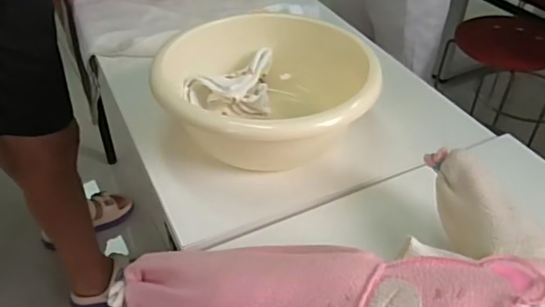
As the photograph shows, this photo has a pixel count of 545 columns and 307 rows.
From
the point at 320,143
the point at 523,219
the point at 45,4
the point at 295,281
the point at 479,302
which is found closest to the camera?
the point at 479,302

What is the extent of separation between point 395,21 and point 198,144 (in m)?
0.776

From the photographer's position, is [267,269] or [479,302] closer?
[479,302]

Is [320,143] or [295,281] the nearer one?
[295,281]

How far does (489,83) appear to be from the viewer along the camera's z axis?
195.7 centimetres

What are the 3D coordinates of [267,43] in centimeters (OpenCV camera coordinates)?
(-0.7, -14.4, 65.5)

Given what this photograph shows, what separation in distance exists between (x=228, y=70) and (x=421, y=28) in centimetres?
70.6

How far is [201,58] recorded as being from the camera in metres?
0.614

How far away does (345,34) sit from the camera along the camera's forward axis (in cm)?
57.6

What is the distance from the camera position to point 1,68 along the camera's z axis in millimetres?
840

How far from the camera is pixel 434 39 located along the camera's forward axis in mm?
1217

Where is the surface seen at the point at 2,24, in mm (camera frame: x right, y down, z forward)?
(-421, -200, 785)

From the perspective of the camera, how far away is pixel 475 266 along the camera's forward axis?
0.361 m

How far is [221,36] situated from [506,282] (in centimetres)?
42.6

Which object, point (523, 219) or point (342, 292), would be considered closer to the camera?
point (342, 292)

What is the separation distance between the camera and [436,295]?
0.337m

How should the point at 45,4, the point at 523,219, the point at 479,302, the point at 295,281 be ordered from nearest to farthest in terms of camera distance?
the point at 479,302 → the point at 295,281 → the point at 523,219 → the point at 45,4

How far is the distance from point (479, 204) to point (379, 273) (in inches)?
4.69

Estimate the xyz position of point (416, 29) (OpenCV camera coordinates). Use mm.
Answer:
(342, -293, 1181)

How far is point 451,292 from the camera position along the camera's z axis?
0.338 metres

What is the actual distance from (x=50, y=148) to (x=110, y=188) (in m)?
0.527

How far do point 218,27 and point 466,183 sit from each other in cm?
34.7

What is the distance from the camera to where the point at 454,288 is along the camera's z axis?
0.339 m
